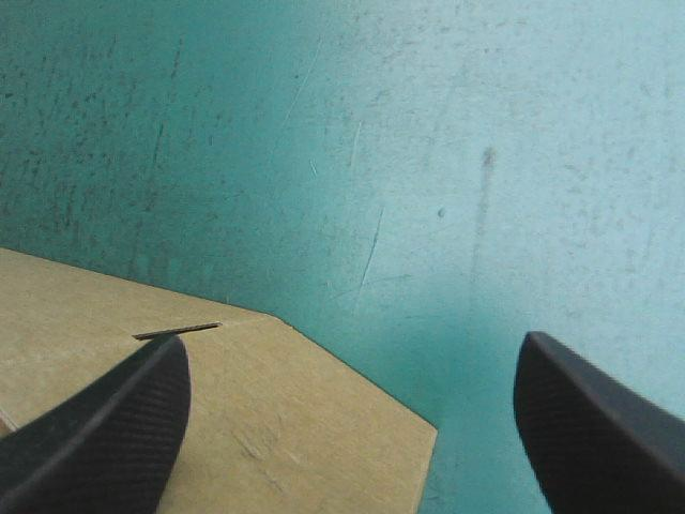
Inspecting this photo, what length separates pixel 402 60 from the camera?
0.294 metres

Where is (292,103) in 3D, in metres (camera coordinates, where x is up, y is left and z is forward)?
(0.074, 0.028, 0.305)

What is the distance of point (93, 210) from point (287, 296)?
0.135m

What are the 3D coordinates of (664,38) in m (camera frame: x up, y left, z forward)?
(0.096, -0.160, 0.265)

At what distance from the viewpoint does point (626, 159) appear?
10.32 inches

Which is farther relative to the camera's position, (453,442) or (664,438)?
(453,442)

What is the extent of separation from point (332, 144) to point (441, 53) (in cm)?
7.7

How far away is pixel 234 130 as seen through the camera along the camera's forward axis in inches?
12.28

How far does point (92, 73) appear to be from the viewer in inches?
13.34

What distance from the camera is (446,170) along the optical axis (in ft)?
0.921

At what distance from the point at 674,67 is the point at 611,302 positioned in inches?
4.71

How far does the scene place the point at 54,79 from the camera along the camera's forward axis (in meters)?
0.344

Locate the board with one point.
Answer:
(236, 428)

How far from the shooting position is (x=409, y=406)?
0.882 feet

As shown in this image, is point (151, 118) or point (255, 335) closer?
point (255, 335)

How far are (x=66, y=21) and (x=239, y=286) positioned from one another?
0.212m

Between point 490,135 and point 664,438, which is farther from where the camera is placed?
point 490,135

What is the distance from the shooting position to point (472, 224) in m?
0.274
